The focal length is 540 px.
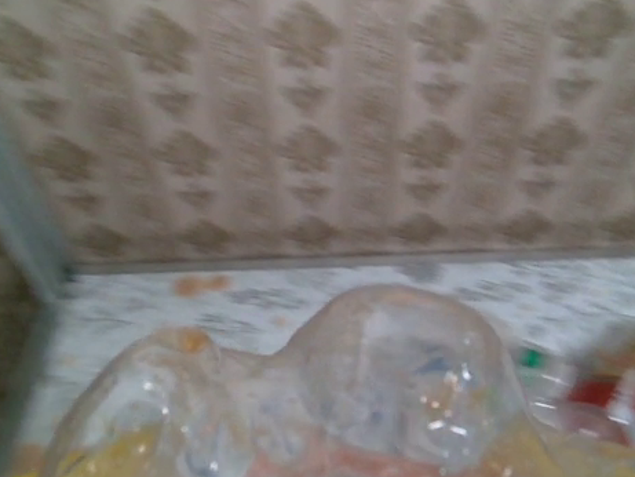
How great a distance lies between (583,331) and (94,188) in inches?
24.16

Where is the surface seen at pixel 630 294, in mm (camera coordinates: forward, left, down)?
(666, -389, 70)

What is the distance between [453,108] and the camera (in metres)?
0.59

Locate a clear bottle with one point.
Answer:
[376, 452]

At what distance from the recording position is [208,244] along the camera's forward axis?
732 mm

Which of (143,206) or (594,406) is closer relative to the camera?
(594,406)

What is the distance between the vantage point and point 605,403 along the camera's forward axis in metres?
0.49

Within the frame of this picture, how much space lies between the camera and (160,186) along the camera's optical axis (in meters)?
0.66

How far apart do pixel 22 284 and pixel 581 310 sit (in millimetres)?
704

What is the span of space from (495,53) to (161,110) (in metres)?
0.35

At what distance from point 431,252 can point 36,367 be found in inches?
20.46

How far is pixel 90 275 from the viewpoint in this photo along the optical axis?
0.71m

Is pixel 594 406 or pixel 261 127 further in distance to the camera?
pixel 261 127

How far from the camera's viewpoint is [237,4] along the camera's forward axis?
507 millimetres

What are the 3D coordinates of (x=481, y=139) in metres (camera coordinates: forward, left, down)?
(0.618, -0.187, -0.112)

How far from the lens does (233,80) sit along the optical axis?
0.56 meters

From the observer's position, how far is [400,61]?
54.9 cm

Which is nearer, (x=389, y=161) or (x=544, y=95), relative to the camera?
(x=544, y=95)
